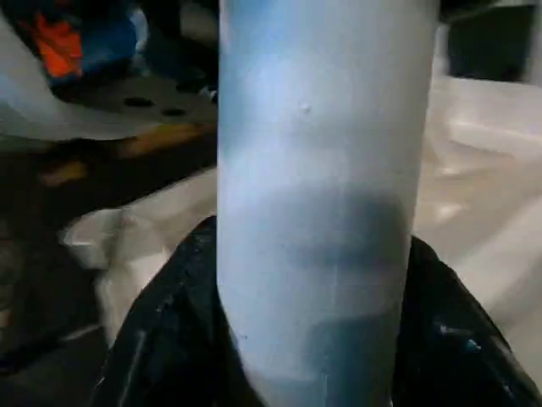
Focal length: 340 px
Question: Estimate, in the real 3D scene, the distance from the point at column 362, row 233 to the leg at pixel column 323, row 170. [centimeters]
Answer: About 1.4 cm.

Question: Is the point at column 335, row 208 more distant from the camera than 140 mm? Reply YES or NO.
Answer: NO

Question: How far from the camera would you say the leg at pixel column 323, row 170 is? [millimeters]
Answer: Estimated at 58 mm.

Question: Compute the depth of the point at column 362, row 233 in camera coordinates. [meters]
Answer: Roughly 0.061 m.

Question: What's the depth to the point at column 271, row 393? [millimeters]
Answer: Approximately 70 mm.

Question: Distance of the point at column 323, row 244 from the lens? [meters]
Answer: It's about 0.060 m away.

